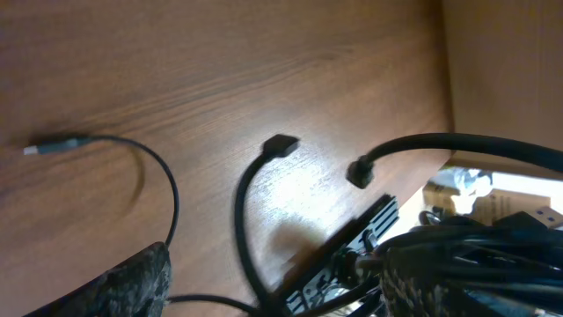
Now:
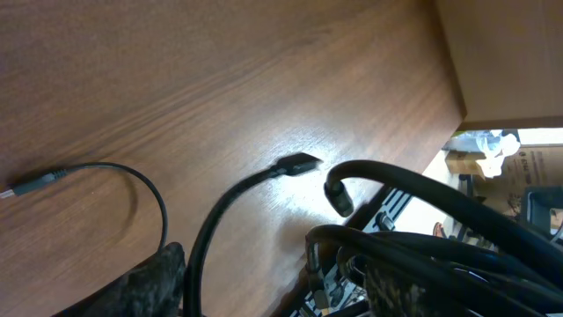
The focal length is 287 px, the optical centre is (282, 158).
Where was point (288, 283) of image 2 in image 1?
[272, 283]
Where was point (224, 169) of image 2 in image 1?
[235, 163]
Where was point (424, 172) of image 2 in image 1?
[409, 199]
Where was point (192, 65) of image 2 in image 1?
[223, 59]
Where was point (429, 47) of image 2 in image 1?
[434, 83]
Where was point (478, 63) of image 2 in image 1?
[474, 106]
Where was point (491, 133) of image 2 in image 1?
[469, 172]
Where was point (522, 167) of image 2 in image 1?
[491, 209]
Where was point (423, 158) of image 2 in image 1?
[412, 185]
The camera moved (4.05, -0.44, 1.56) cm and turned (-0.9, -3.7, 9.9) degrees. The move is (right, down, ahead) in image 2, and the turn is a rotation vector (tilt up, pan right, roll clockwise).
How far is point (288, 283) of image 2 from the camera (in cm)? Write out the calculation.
Same point in image 1: (272, 283)
Lens distortion: small
Without the rotation = (272, 283) rotated by (0.9, 3.7, -9.9) degrees = (312, 276)
Disparity in x = 312 - 288 = 24 px
Pixels from centre = 312 - 282 = 30 px
Depth = (focal length × move right - pixels from centre × move ahead) / disparity = (287 × 4.05 - 30 × 1.56) / 24 = (1162.35 - 46.8) / 24 = 1115.55 / 24 = 46.5 cm
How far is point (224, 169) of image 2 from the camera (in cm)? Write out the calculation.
Same point in image 1: (235, 163)
Lens distortion: small
Without the rotation = (235, 163) rotated by (0.9, 3.7, -9.9) degrees = (255, 165)
Disparity in x = 255 - 224 = 31 px
Pixels from centre = 255 - 282 = -27 px
Depth = (focal length × move right - pixels from centre × move ahead) / disparity = (287 × 4.05 - (-27) × 1.56) / 31 = (1162.35 - (-42.12)) / 31 = 1204.47 / 31 = 38.9 cm
